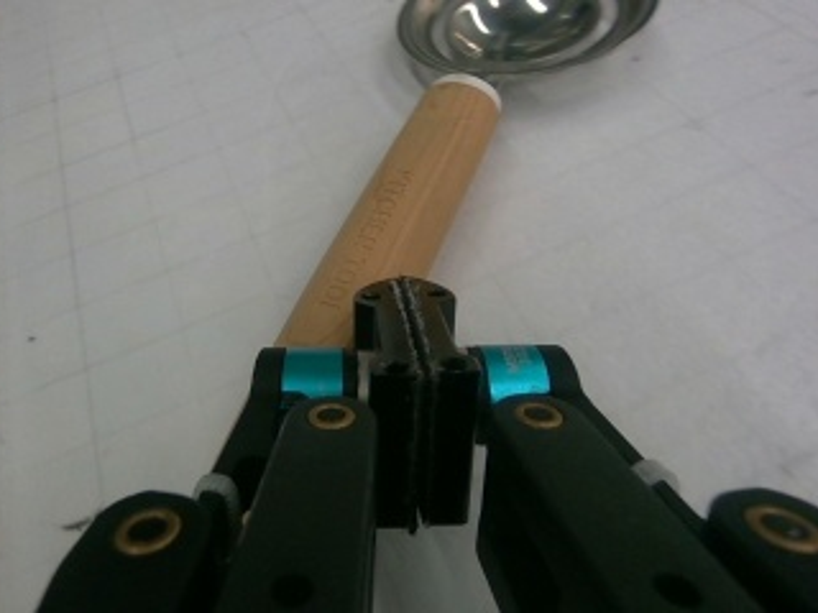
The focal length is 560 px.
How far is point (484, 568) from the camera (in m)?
0.075
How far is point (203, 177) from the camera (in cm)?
16.2
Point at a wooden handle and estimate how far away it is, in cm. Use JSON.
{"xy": [389, 236], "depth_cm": 11.6}
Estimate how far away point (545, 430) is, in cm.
6.3
